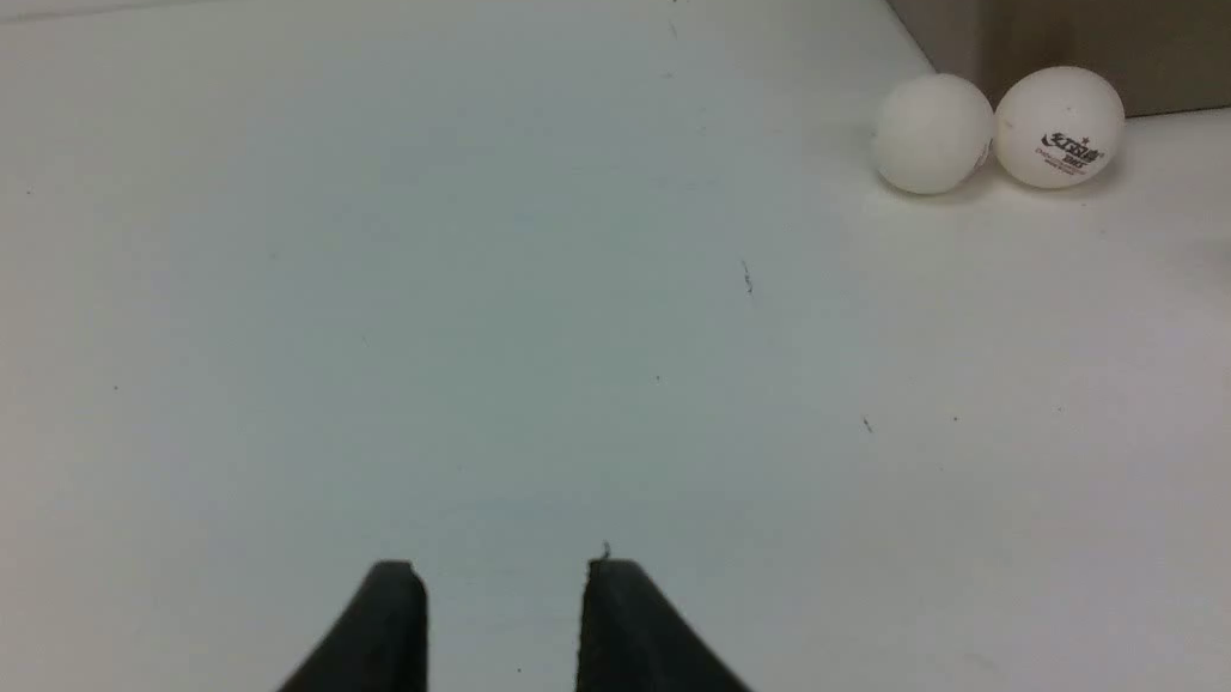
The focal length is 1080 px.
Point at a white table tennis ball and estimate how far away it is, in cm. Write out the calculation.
Position in the image: (1058, 109)
Edge pixels: (1059, 67), (1059, 187)
Size in the image = 187 − 67 = 120 px
Real size ≈ 3.8 cm
Depth = focal length × real size / size in the image = 1080 × 3.8 / 120 = 34.2 cm
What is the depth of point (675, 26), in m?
0.474
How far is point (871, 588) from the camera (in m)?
0.263
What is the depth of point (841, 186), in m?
0.381
